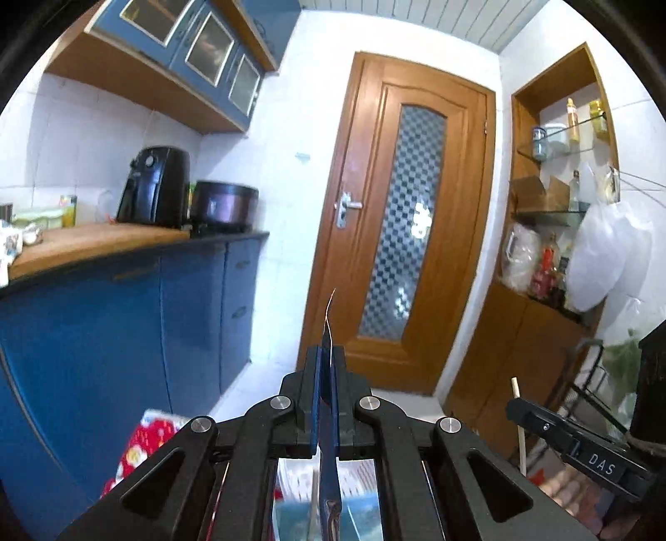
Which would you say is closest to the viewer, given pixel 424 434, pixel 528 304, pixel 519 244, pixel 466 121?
pixel 424 434

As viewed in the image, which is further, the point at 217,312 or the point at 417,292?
the point at 417,292

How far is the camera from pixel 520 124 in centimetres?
89.2

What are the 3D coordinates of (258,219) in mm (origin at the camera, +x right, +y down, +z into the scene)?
(-366, -348, 1297)

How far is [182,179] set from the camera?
2.474 ft

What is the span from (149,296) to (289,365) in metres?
1.080

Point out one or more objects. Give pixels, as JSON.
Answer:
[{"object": "wood-topped bench", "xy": [84, 243]}, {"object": "checkered glass panel", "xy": [409, 216]}]

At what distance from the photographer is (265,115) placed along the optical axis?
1158mm

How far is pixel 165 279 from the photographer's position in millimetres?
586

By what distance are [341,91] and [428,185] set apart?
69.3 cm

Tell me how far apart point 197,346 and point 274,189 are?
860mm

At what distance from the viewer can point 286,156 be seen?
1.209m

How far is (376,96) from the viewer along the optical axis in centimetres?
106.9

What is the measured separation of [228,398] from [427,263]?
122.8 centimetres

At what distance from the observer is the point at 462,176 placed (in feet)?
3.736

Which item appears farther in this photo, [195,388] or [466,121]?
[466,121]

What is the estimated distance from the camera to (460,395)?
3.749 ft

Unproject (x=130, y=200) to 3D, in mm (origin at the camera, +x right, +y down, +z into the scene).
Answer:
(-651, -281, 632)
